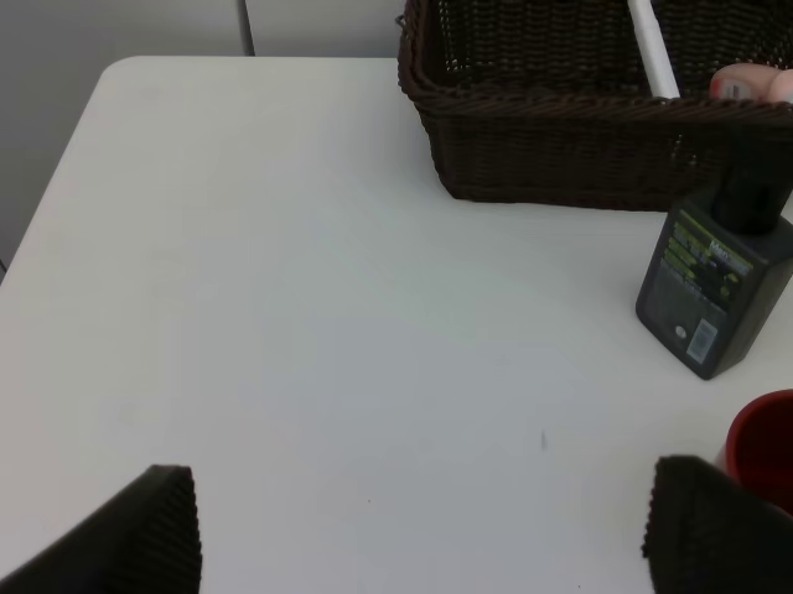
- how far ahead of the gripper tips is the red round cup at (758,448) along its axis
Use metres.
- 0.209 m
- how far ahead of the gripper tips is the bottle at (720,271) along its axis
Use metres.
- 0.270 m
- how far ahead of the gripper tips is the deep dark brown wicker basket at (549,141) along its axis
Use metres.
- 0.392 m
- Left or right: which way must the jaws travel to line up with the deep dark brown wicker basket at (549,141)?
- right
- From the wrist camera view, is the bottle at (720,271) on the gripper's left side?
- no
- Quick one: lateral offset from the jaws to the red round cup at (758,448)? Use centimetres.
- 17.1 cm right
